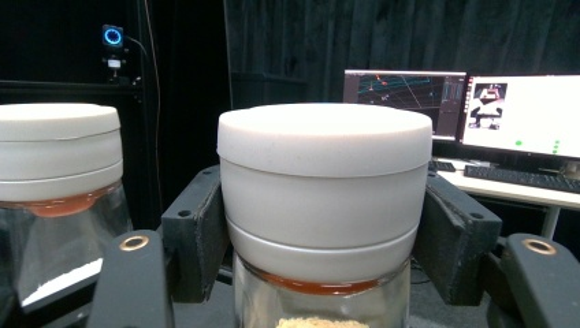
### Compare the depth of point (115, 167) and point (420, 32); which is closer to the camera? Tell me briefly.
Should be point (115, 167).

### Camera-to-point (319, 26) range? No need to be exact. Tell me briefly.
Depth: 225 centimeters.

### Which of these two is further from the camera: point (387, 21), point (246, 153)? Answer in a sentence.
It's point (387, 21).

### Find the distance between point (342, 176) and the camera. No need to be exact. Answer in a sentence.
The camera is 6 centimeters from point (342, 176).

